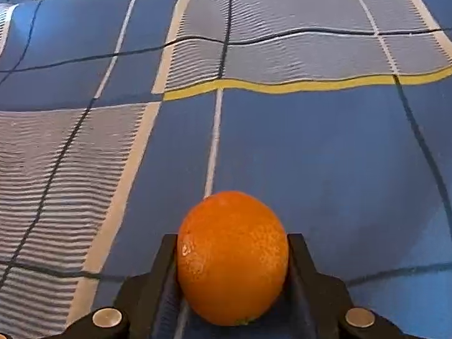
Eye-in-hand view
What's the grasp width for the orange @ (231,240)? 30 millimetres.
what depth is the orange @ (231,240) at 98 millimetres.
